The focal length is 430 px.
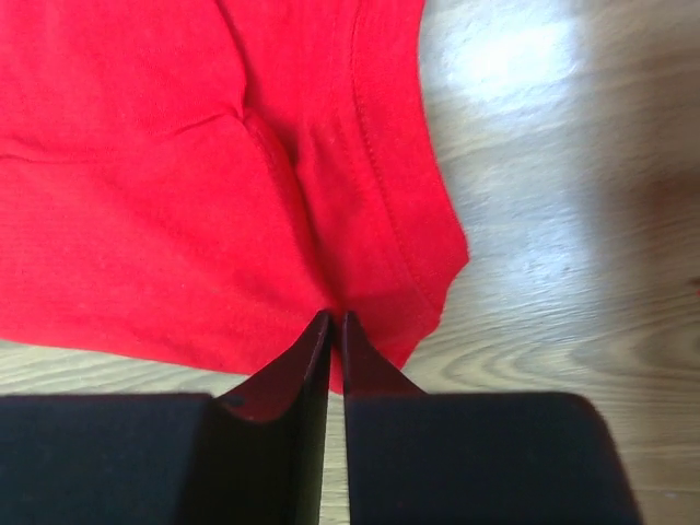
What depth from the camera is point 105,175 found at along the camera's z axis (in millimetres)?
156

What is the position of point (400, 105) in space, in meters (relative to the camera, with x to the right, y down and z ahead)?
(0.015, -0.051, 0.137)

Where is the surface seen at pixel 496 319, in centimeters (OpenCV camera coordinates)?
(5.3, 2.0, 15.8)

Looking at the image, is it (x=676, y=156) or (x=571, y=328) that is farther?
(x=571, y=328)

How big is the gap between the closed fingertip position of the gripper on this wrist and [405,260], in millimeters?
32

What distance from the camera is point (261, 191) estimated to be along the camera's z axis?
0.151m

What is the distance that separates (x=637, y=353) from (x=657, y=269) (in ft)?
0.105

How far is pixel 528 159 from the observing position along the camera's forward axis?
0.140 meters

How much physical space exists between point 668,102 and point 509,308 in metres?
0.081

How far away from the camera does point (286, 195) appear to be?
150mm

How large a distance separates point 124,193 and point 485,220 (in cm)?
13.1

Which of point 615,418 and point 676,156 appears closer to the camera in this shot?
point 676,156

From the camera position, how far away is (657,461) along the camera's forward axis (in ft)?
0.542

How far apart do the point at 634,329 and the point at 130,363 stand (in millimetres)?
205

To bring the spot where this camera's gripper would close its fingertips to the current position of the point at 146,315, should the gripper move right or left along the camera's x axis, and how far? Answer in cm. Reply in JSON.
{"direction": "left", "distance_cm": 7.9}

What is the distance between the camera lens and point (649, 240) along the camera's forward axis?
141 mm

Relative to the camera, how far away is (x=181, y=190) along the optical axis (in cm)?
15.5

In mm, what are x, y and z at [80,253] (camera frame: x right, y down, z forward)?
(-109, -5, 170)

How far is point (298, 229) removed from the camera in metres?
0.153

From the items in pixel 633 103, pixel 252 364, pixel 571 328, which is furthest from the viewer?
pixel 252 364

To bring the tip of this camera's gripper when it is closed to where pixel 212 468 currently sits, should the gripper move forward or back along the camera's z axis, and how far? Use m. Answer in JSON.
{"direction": "back", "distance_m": 0.108}

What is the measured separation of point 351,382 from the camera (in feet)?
0.283

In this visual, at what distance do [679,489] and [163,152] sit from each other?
234mm

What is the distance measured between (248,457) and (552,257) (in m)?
0.130

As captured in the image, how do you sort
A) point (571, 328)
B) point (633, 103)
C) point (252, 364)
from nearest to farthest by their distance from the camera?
point (633, 103), point (571, 328), point (252, 364)

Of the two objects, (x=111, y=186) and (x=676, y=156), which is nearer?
(x=676, y=156)

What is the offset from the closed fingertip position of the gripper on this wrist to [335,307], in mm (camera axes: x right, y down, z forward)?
(-1, -3, 13)
